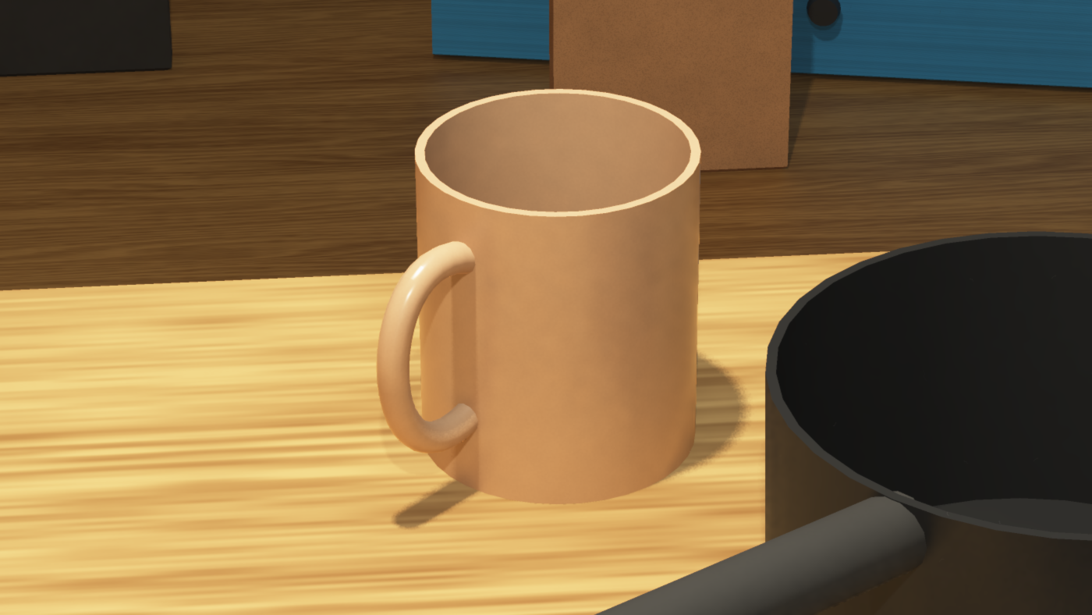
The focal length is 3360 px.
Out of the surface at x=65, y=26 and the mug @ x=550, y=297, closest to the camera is the mug @ x=550, y=297.
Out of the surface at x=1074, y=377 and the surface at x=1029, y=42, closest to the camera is the surface at x=1074, y=377.
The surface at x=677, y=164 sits 42 inches from the camera.
